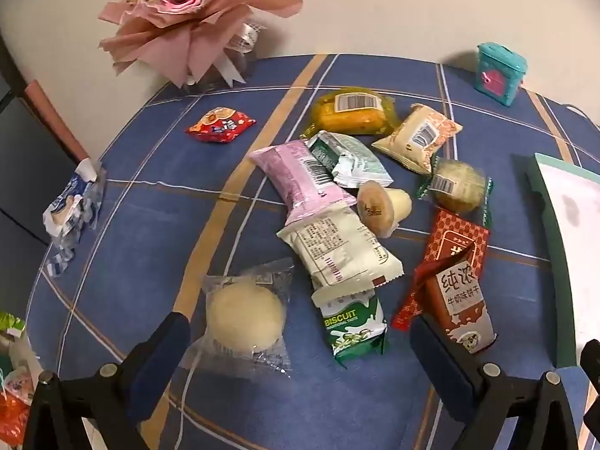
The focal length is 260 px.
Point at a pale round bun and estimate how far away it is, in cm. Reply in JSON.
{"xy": [244, 315], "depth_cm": 17.1}
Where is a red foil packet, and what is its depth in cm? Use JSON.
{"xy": [220, 125], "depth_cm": 29.9}
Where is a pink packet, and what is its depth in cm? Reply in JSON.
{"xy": [298, 176], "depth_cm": 22.2}
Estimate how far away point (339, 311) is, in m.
0.171
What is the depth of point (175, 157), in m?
0.336
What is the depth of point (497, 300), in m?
0.167
